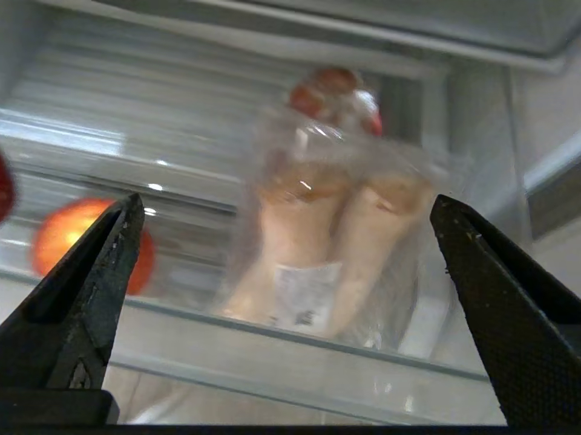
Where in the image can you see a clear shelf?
[293,344]

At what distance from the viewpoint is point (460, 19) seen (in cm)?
24.3

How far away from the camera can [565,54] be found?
0.761ft

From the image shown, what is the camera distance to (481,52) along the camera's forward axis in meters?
0.25

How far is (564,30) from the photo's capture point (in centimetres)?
22.9

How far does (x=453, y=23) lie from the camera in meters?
0.24
